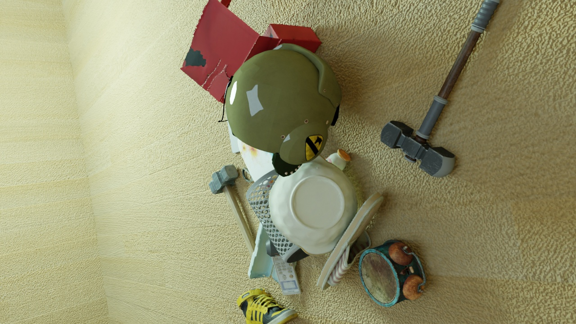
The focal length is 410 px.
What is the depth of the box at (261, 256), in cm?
110.6
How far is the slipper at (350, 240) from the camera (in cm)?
86.6
